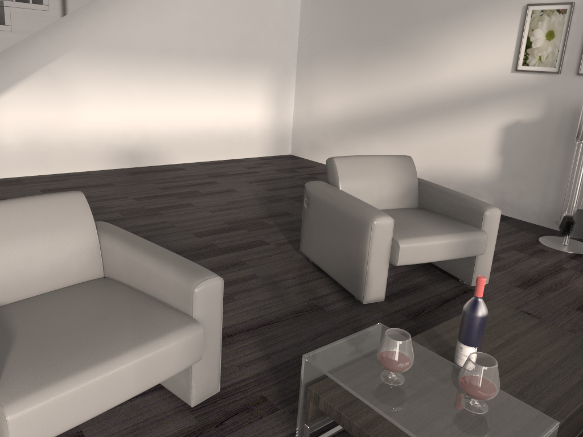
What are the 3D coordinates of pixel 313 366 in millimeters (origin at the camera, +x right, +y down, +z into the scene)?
(76, 578, 1739)

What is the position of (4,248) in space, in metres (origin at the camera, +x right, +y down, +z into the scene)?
(-1.04, 0.18, 1.83)

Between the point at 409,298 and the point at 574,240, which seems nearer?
the point at 409,298

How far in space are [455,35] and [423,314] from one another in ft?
10.9

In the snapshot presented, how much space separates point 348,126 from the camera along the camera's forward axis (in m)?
6.32

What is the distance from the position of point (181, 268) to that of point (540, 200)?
12.6ft

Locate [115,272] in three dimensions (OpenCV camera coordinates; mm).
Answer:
(-724, 302, 2080)

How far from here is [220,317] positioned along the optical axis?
1.88 m

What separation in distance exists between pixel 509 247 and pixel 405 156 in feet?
3.99

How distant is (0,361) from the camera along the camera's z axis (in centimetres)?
146

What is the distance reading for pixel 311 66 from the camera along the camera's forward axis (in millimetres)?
6708

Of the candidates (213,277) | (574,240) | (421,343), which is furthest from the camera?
(574,240)

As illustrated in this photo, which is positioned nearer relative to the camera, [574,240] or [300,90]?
[574,240]

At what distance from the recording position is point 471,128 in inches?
198

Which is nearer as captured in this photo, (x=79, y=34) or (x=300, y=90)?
(x=79, y=34)

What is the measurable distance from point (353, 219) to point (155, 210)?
82.2 inches

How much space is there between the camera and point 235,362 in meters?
2.23

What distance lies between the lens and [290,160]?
680cm

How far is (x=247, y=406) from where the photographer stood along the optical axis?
196cm

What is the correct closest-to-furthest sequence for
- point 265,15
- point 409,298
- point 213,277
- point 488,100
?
point 213,277
point 409,298
point 488,100
point 265,15

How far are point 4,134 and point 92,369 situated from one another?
4.21m

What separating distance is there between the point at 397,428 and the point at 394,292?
5.07 feet

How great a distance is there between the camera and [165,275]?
185 centimetres
